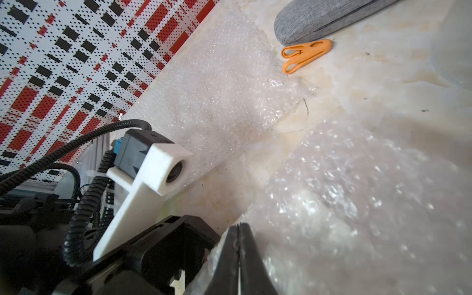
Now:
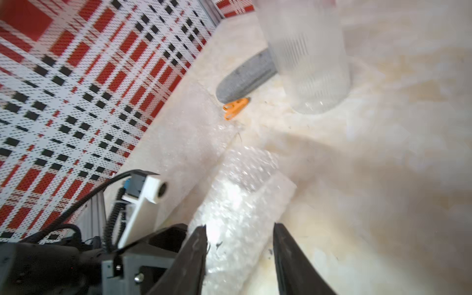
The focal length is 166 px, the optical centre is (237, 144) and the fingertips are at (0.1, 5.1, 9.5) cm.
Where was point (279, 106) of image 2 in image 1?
[399, 65]
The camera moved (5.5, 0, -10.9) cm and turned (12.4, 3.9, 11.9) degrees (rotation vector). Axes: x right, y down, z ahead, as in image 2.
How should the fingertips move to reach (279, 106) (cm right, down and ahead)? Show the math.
Match in image 1: (399, 65)
Lens distortion: small
Corrected for the turn = (399, 65) rotated by (-12.4, -3.9, -11.9) degrees = (353, 83)
Disparity in x = 353 − 279 = 74 px
Pixels from centre = 353 − 237 = 116 px
Depth = (focal length × move right − pixels from centre × move ahead) ÷ disparity = (166 × 5.5 − 116 × (-10.9)) ÷ 74 = (913 − (-1264.4)) ÷ 74 = 2177.4 ÷ 74 = 29.4 cm
Right of the camera ≈ 7.4 cm
Down from the camera ≈ -6.4 cm
Offset = (right, down, depth) − fingertips = (7.4, -6.4, 29.4) − (0.1, 5.1, 9.5) = (7.3, -11.5, 19.9) cm
Would closing now pinch that exact spot? no
